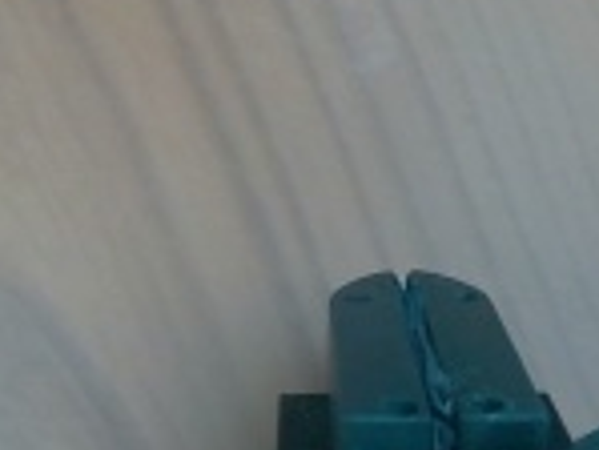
Looking at the point at (38, 118) and the point at (375, 327), what sits nearer the lens is the point at (375, 327).
Seen from the camera, the point at (255, 174) lies at a depth of 0.124 m.
Relative to the camera, the point at (215, 235) sits at a depth of 0.121 m.
The point at (596, 323) has a depth from the camera of 0.121 m.
The distance from the camera to the point at (207, 54) comes out to 0.131 m.
The estimated distance from the point at (255, 174) to the point at (596, 323) is 0.053 m.
From the lens, the point at (18, 279) is about 0.115 m away.
